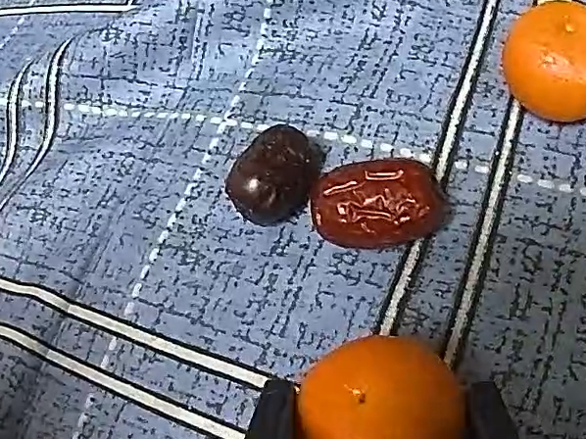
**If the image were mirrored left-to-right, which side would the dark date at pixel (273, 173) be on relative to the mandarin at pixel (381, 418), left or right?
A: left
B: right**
B

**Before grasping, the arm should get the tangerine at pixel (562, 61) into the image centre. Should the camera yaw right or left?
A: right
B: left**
A

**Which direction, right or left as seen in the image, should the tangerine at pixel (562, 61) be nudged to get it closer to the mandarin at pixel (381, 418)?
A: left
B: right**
A

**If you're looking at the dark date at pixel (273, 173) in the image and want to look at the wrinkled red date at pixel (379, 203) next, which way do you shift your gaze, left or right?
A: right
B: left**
A

